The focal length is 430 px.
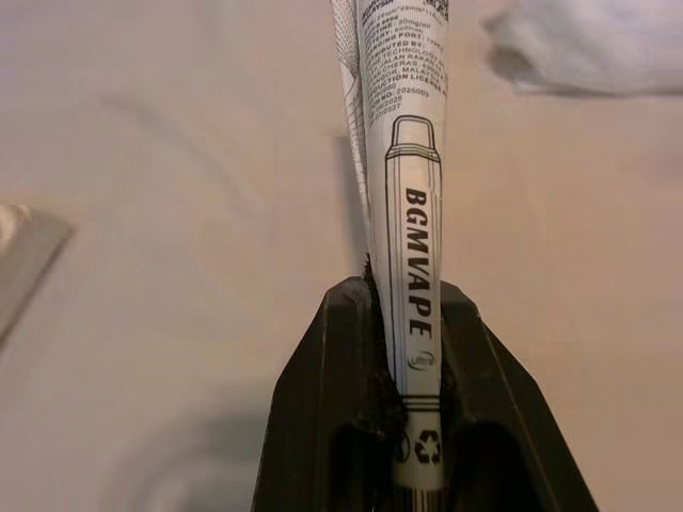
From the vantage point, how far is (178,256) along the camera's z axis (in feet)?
0.453

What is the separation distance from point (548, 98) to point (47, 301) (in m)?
0.175

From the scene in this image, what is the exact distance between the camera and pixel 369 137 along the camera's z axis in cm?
8.2

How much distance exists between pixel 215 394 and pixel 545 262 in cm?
9.3

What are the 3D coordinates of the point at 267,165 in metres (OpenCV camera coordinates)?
(-0.025, -0.029, 0.149)

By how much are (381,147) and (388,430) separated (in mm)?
46

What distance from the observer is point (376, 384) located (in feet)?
0.201

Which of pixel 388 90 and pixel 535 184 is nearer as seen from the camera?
pixel 388 90

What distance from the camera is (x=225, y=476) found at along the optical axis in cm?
10.4

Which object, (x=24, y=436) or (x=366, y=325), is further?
(x=24, y=436)

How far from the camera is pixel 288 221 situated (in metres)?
0.135

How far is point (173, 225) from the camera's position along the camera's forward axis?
0.478ft

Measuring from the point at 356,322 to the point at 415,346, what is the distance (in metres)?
0.010

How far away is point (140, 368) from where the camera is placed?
0.121 meters

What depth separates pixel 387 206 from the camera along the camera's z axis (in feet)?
0.233

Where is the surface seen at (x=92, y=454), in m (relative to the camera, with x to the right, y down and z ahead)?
(-0.066, 0.054, 0.114)

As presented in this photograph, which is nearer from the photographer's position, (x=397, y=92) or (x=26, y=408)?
(x=397, y=92)

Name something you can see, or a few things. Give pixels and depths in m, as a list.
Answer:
- folded white paper packet [403,191]: 0.071 m
